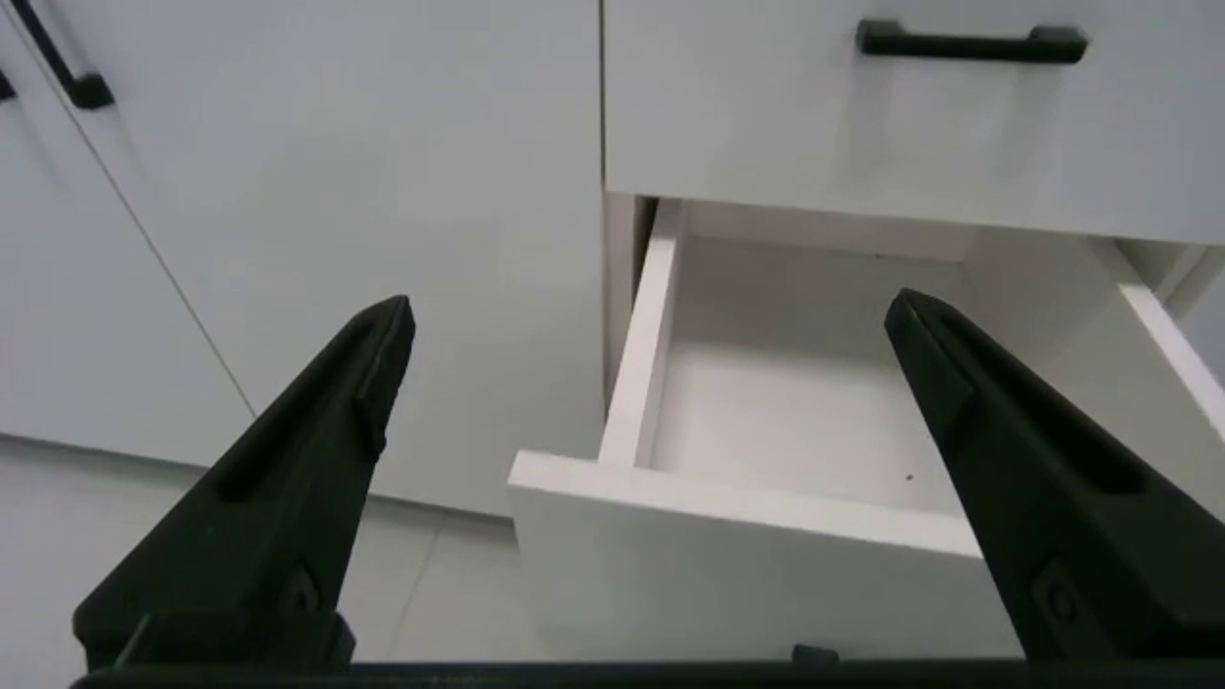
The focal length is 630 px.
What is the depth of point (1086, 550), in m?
0.08
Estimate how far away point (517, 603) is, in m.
0.69
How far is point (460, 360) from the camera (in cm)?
51.7
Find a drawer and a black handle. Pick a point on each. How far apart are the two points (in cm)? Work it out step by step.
Drawer: pixel (758, 533), depth ≈ 24.2 cm
Black handle: pixel (1053, 46), depth ≈ 29.3 cm
Difference in the image plane ≈ 26.2 cm
Depth difference = 29.3 - 24.2 = 5.1 cm
Distance = sqrt(difference in the image plane^2 + depth difference^2) = sqrt(26.2^2 + 5.1^2) = 26.7 cm
